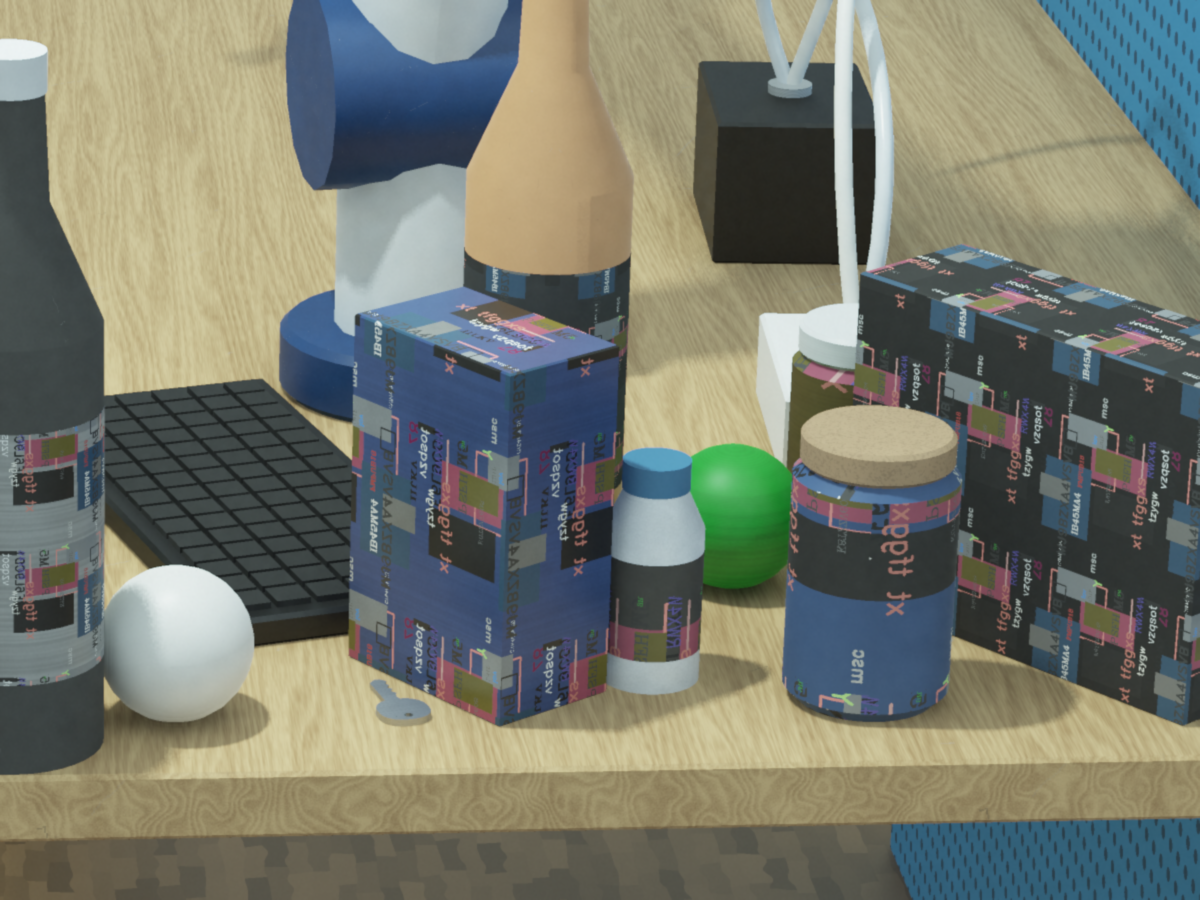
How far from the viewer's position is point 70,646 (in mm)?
2069

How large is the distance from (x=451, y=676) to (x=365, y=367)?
0.138m

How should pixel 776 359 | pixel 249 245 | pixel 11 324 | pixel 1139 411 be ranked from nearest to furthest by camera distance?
pixel 11 324, pixel 1139 411, pixel 776 359, pixel 249 245

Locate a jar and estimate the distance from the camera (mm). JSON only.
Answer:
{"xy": [872, 563], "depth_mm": 2130}

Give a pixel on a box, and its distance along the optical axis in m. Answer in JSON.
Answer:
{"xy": [482, 503], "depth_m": 2.117}

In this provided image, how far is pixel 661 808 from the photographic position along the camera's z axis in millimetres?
2116

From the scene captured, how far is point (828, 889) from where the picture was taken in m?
3.782

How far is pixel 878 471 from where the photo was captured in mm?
2118

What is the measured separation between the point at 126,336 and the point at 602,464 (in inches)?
20.93

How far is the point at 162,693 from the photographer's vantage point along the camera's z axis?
2103 millimetres

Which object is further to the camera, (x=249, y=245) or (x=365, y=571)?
(x=249, y=245)

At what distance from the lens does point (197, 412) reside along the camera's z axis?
2453 millimetres

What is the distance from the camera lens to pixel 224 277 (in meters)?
2.703

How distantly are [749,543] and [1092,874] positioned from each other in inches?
37.94

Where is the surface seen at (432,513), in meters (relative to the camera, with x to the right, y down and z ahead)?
(-0.072, 0.027, 2.144)

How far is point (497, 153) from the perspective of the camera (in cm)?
224.4

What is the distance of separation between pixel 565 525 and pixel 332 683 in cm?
13.2

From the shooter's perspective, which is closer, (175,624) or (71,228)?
(175,624)

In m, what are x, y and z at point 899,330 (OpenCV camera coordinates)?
(0.134, -0.053, 2.238)
